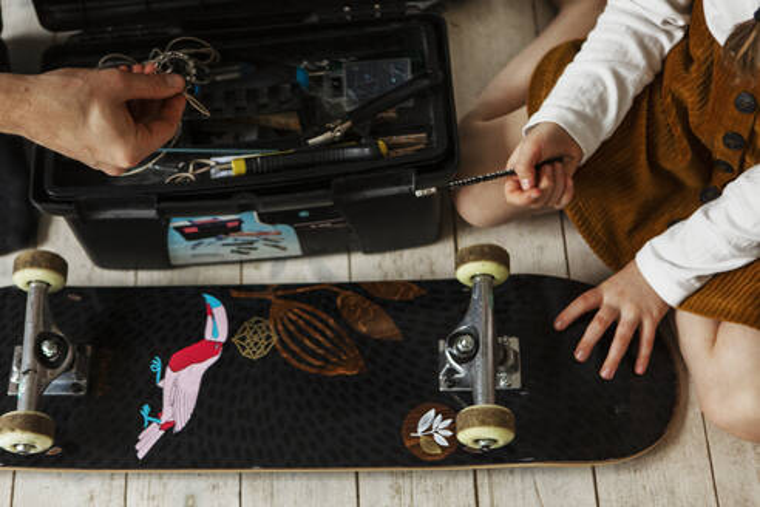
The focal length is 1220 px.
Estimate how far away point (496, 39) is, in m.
1.470
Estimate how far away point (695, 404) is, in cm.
128.4
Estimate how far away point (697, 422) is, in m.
1.280
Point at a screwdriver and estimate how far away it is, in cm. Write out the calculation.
Location: (479, 178)
Endpoints: (414, 193), (561, 159)
Span in the image = √((561 - 414)² + (193 - 159)²) = 151 px
Physical span ≈ 14.9 cm
Depth = focal length × physical span / span in the image = 1220 × 14.9 / 151 = 120.4 cm
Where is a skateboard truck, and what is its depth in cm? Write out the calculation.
Location: (481, 353)
Endpoints: (479, 244), (482, 450)
Span in the image = √((482 - 479)² + (450 - 244)²) = 206 px
Physical span ≈ 20.2 cm
Depth = focal length × physical span / span in the image = 1220 × 20.2 / 206 = 119.6 cm
